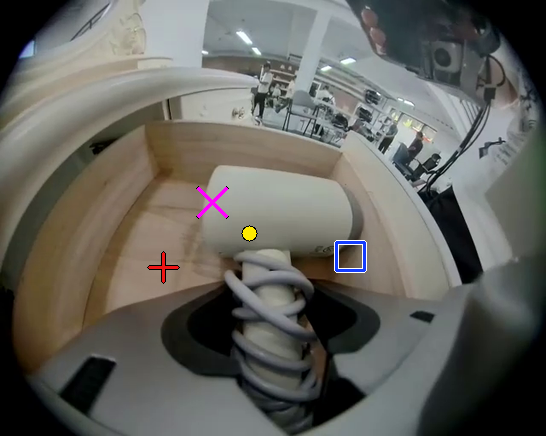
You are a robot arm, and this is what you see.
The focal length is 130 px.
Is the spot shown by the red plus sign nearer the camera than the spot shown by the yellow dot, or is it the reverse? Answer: the spot shown by the yellow dot
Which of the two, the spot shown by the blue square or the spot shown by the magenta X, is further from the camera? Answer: the spot shown by the blue square
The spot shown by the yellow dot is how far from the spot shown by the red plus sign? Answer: about 97 millimetres
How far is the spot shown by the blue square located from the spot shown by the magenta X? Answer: about 114 millimetres
